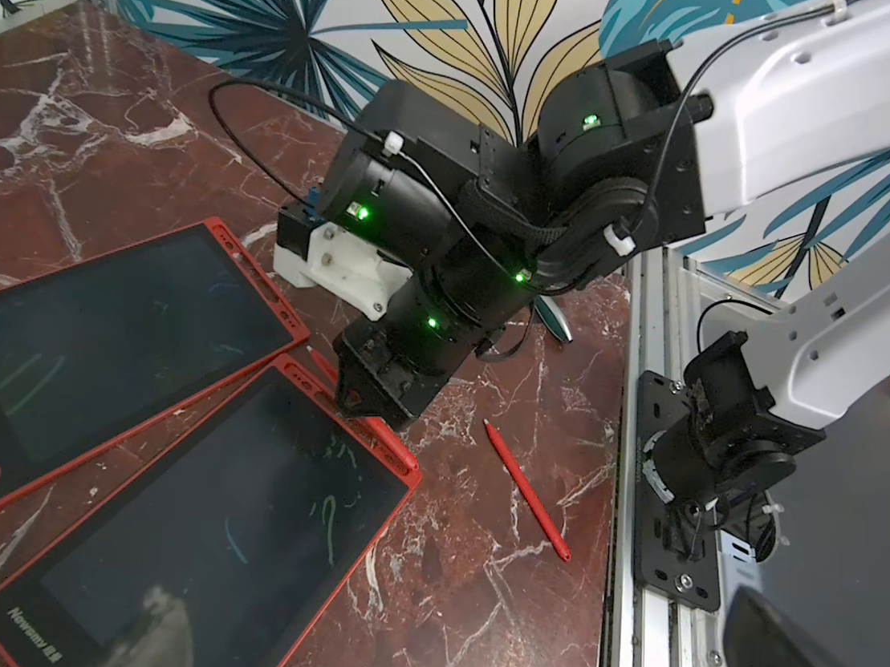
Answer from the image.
(1) I'm aiming for the red stylus at column 550, row 531: left or right from here? Tell me briefly.
Solution: Pretty sure it's right.
(2) I'm aiming for the tablet at column 64, row 360: left or right from here? Tell me briefly.
Solution: Pretty sure it's left.
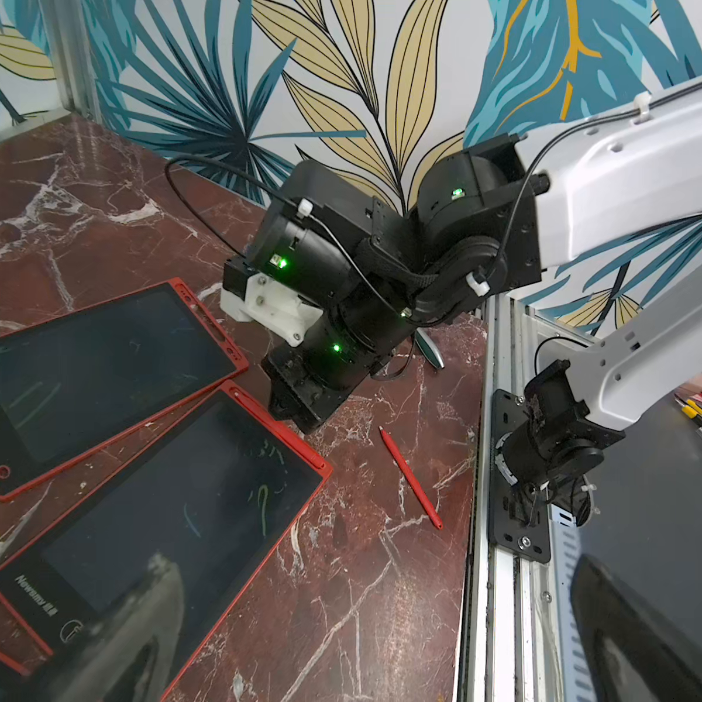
(3) I'm aiming for the tablet at column 47, row 391: left or right from here? Tell me briefly.
Solution: Pretty sure it's left.
(4) I'm aiming for the red stylus: left or right from here? Tell me briefly.
Solution: Pretty sure it's right.
